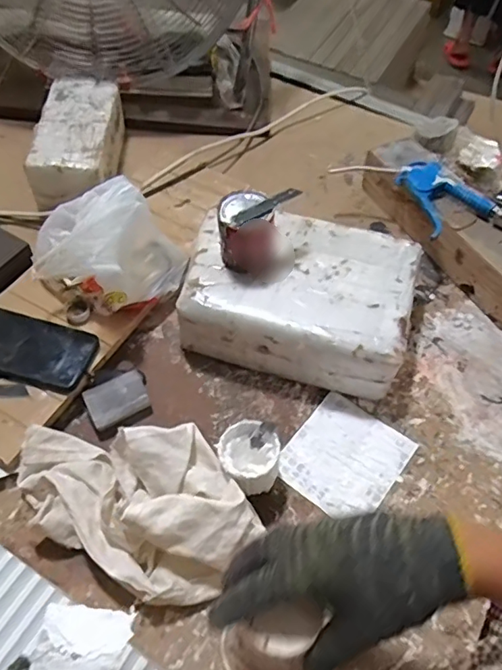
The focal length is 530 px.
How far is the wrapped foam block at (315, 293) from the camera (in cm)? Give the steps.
Opposite edges: (186, 272), (409, 328)
Actual span: about 29.0 cm
Apparent span = sqrt((409 - 186)^2 + (328 - 272)^2) = 230 px
Distance = focal length * actual span / apparent span = 530 * 29.0 / 230 = 66.8 cm
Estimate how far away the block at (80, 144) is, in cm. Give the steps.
Opposite edges: (57, 80), (56, 206)
Actual span: about 19.9 cm
Apparent span = sqrt((57 - 56)^2 + (206 - 80)^2) = 126 px
Distance = focal length * actual span / apparent span = 530 * 19.9 / 126 = 83.7 cm
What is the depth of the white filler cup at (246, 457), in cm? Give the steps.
Opposite edges: (247, 419), (247, 496)
Actual span: about 8.1 cm
Apparent span = 496 - 419 = 77 px
Distance = focal length * actual span / apparent span = 530 * 8.1 / 77 = 55.8 cm
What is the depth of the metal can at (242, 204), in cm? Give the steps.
Opposite edges: (242, 190), (242, 273)
Actual span: about 9.8 cm
Apparent span = 273 - 190 = 83 px
Distance = focal length * actual span / apparent span = 530 * 9.8 / 83 = 62.6 cm
